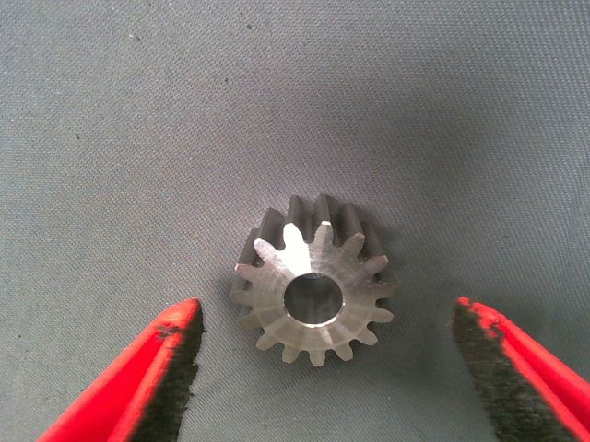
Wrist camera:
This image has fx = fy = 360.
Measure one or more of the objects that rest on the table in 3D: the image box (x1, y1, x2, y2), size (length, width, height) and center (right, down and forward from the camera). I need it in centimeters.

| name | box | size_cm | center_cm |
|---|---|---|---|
| silver metal gear | [230, 194, 396, 366] | [4.1, 3.9, 2.6] | [0.5, 1.5, 10.1] |

